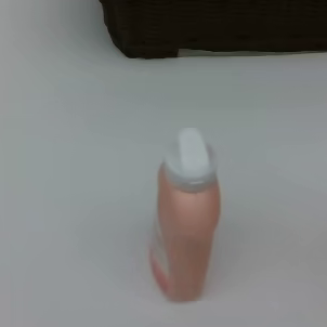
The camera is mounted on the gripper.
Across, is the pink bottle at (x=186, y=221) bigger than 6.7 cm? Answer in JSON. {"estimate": false}
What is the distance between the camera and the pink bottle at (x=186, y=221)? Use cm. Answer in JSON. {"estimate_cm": 34.2}
